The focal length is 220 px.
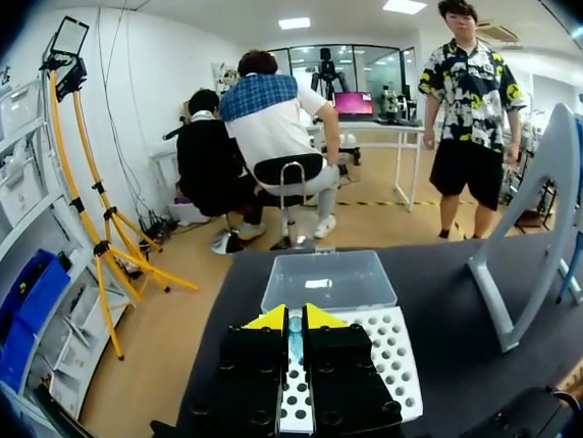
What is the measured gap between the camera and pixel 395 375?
0.12 metres

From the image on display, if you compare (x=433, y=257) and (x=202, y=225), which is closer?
(x=433, y=257)

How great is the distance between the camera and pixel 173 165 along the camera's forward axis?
203.6 centimetres

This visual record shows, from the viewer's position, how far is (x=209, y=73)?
9.435 ft

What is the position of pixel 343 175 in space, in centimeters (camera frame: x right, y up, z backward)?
(62.8, 52.7, -251.3)

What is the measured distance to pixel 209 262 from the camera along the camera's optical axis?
1.49 meters

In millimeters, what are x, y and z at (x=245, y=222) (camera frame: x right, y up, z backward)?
(-330, -21, -1523)

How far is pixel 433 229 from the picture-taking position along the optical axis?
1.48 metres

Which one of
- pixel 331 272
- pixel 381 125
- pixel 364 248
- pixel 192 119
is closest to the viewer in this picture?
pixel 331 272

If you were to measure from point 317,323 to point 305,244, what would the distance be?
54.71 inches

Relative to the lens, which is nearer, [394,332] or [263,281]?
[394,332]

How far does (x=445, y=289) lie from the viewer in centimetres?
23.4

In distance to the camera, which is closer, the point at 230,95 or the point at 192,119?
the point at 230,95

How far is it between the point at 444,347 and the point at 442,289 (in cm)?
9.0

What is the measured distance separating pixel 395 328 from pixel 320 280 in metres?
0.13

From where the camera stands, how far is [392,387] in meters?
0.11

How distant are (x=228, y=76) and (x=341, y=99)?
9.885ft

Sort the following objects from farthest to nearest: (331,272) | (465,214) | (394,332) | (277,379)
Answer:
(465,214), (331,272), (394,332), (277,379)

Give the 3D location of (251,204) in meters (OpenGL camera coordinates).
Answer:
(-0.250, 0.089, -1.331)

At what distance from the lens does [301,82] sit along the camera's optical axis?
87.9cm

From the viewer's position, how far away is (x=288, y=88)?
0.85 m

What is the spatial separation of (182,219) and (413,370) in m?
2.18

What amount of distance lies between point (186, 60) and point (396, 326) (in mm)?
3549
